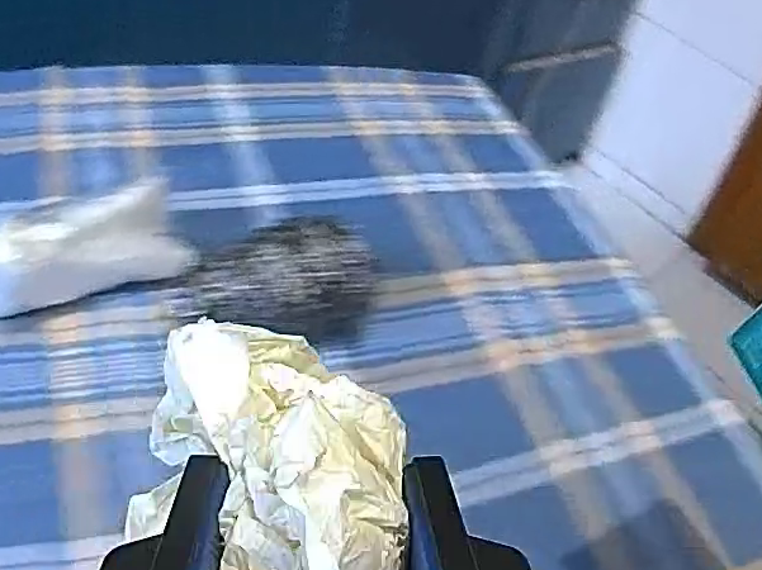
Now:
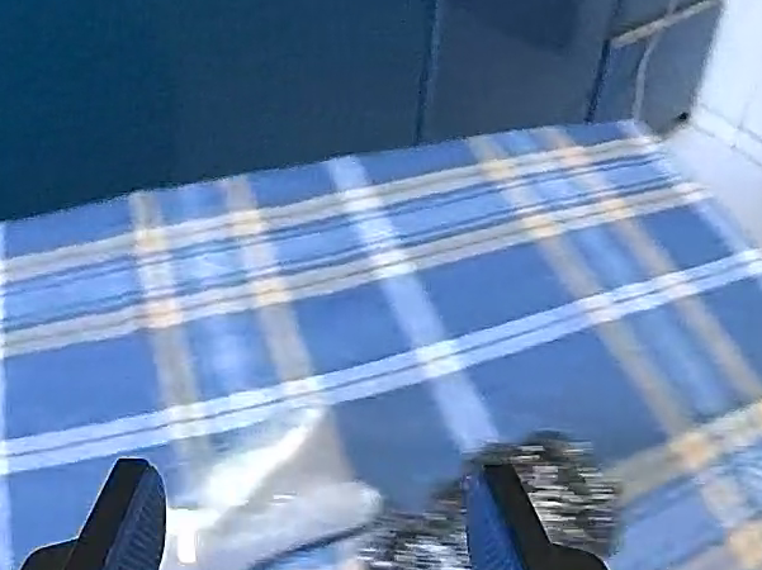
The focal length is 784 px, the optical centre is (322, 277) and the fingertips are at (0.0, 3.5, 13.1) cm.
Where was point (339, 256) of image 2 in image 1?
[201, 123]
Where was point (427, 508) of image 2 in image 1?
[224, 249]
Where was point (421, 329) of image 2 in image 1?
[253, 175]
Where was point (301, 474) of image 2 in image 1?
[128, 225]
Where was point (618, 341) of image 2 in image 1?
[415, 209]
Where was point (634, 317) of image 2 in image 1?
[432, 194]
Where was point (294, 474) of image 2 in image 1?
[122, 223]
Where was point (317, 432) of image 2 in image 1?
[153, 195]
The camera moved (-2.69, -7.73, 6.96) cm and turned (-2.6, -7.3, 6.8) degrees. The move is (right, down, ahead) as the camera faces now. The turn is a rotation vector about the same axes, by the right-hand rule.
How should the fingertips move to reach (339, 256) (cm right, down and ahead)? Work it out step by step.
Match in image 1: (201, 123)
Lens distortion: small
Without the rotation = (201, 123) rotated by (2.6, 7.3, -6.8) degrees = (282, 97)
Parallax in y = 97 - 256 = -159 px
Pixels from centre = 97 - 277 = -180 px
Depth = (focal length × move down - pixels from centre × move ahead) / parallax = (784 × (-7.73) - (-180) × 6.96) / (-159) = (-6060.32 - (-1252.8)) / (-159) = -4807.52 / (-159) = 30.2 cm
Right of the camera = (x - centre x) × depth / focal length = (339 - 322) × 30.2 / 784 = 0.7 cm
Down from the camera = (y - centre y) × depth / focal length = (256 - 277) × 30.2 / 784 = -0.8 cm
From the fingertips = (right, down, depth) - fingertips = (0.7, -0.8, 30.2) - (0.0, 3.5, 13.1) = (0.7, -4.3, 17.1) cm
Between the fingers? no
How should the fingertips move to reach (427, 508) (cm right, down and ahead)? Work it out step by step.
Match in image 1: (224, 249)
Lens distortion: small
Without the rotation = (224, 249) rotated by (2.6, 7.3, -6.8) degrees = (319, 220)
Parallax in y = 220 - 508 = -288 px
Pixels from centre = 220 - 277 = -57 px
Depth = (focal length × move down - pixels from centre × move ahead) / parallax = (784 × (-7.73) - (-57) × 6.96) / (-288) = (-6060.32 - (-396.72)) / (-288) = -5663.6 / (-288) = 19.7 cm
Right of the camera ≈ 2.7 cm
Down from the camera ≈ 6.0 cm
From the fingertips = (right, down, depth) - fingertips = (2.7, 6.0, 19.7) - (0.0, 3.5, 13.1) = (2.7, 2.5, 6.6) cm
Between the fingers? no
